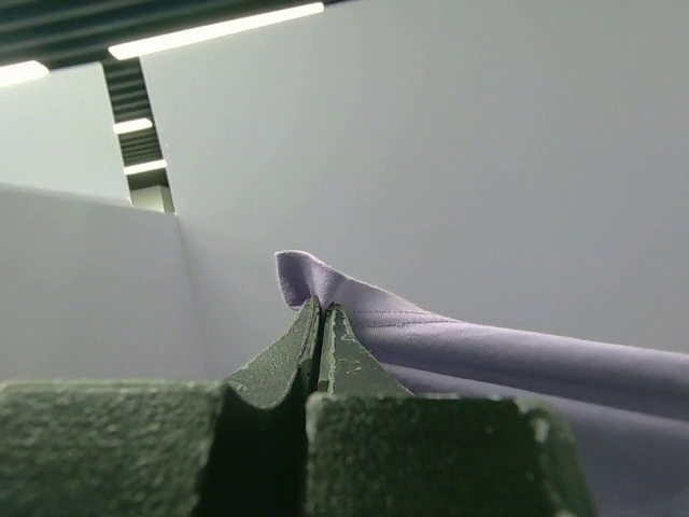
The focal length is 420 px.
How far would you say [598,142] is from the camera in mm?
760

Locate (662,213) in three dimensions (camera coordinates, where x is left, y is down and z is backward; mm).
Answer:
(-584, -87, -761)

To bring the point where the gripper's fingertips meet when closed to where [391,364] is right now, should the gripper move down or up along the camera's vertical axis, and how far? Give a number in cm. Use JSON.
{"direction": "down", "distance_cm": 2.1}

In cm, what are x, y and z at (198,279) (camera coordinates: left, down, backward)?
(28.6, 3.6, -83.5)

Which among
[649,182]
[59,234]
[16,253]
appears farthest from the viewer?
[649,182]

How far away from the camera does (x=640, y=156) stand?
29.77 inches

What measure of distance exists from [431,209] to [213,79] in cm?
48.6

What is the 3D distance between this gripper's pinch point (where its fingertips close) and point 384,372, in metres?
0.07

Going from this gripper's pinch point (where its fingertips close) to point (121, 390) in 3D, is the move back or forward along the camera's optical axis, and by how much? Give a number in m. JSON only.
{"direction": "back", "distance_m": 0.115}

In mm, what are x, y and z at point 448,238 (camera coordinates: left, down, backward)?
(-198, -43, -793)

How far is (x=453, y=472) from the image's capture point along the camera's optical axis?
0.098 feet

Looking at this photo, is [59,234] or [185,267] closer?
[59,234]

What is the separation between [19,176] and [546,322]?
41.41 inches

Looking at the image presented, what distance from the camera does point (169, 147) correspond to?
82.2 cm

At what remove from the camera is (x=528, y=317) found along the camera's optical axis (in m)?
0.79

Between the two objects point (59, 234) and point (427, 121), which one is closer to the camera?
point (59, 234)

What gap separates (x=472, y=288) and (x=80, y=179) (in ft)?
2.55

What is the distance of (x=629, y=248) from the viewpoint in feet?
2.53

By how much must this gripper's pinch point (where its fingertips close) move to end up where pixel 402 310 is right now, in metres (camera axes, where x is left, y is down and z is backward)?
(-0.028, 0.001, -0.012)

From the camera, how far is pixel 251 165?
0.81 meters

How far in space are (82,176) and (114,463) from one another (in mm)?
927

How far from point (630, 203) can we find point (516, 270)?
0.24m

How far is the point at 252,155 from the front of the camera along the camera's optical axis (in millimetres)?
811

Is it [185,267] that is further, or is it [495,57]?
[185,267]

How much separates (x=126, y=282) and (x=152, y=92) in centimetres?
39.8

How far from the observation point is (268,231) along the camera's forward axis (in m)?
0.82

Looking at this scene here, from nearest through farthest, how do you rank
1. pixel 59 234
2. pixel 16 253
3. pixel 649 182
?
1. pixel 16 253
2. pixel 59 234
3. pixel 649 182
